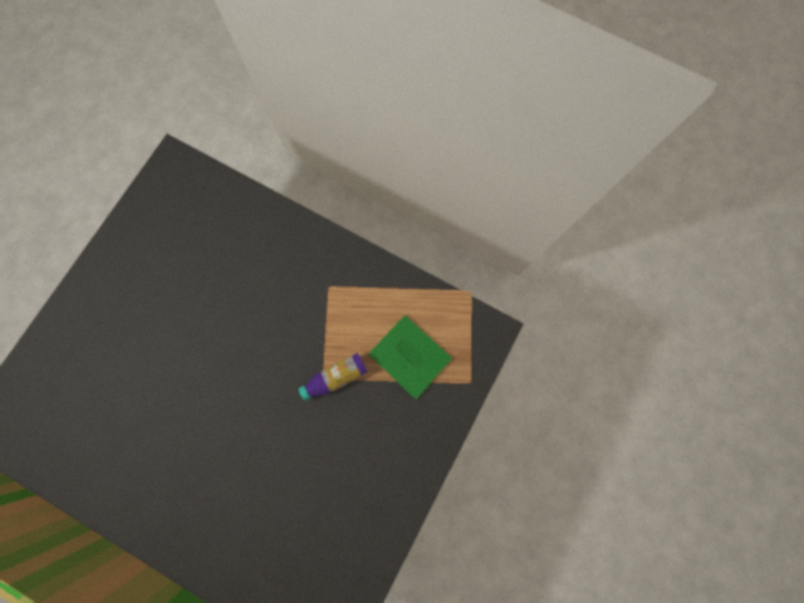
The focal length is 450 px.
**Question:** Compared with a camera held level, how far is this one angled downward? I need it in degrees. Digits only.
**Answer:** 79

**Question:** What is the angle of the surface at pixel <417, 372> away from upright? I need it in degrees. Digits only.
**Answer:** 89

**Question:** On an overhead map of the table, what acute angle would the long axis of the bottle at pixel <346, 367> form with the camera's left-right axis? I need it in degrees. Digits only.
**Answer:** 28

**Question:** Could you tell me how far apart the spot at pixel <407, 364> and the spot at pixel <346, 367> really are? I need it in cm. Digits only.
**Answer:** 14.1

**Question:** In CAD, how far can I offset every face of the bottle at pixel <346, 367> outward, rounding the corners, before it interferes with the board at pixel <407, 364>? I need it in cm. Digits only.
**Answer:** 1.8

